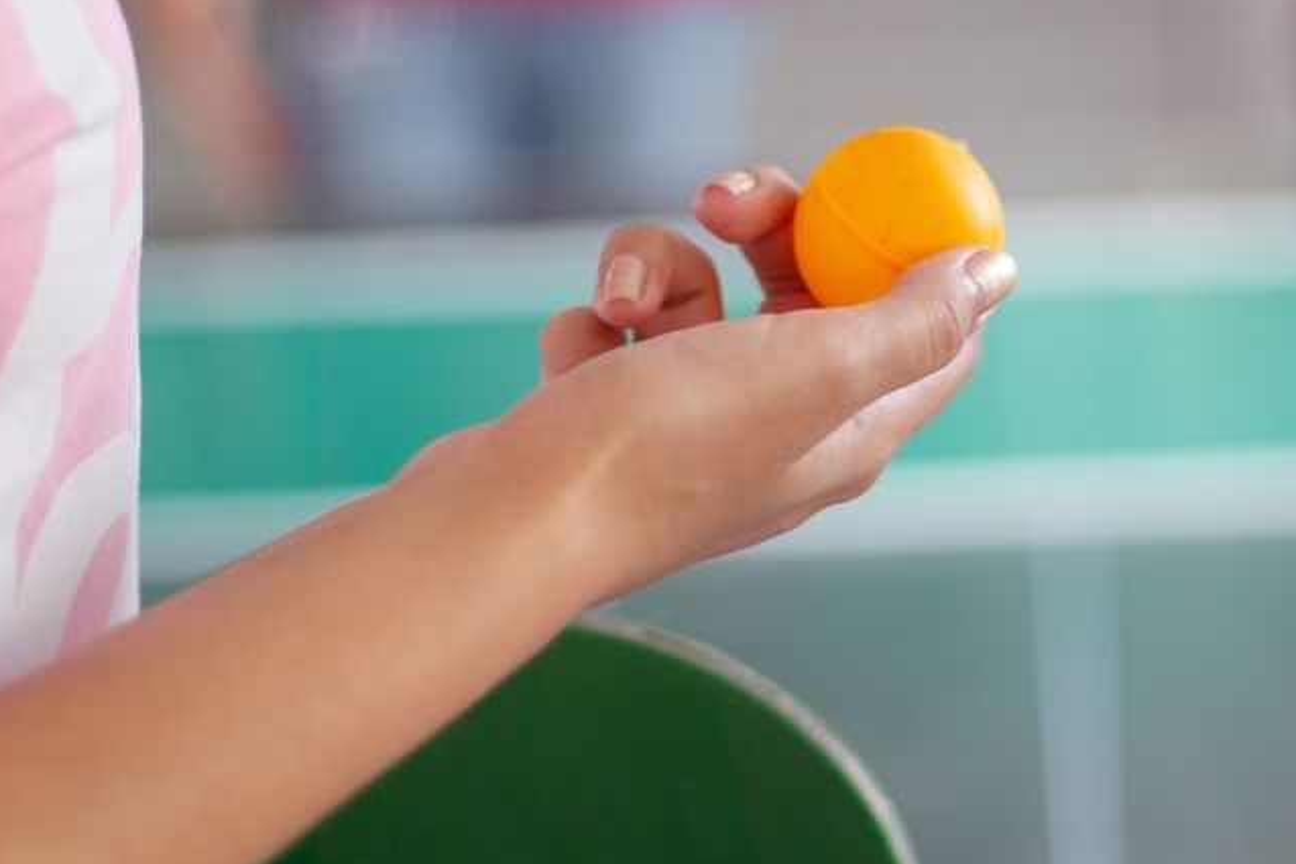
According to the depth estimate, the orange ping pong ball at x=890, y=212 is 87.7 centimetres from the camera.
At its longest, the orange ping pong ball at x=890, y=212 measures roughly 4.0 centimetres.
